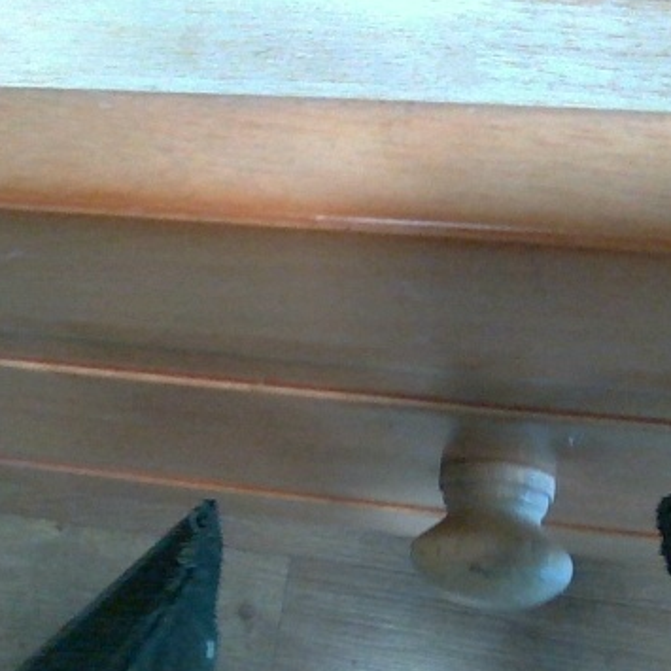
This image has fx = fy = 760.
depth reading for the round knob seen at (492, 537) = 109 mm
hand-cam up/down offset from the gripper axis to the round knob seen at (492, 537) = Down: 8 mm
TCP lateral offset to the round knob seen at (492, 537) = Right: 9 mm
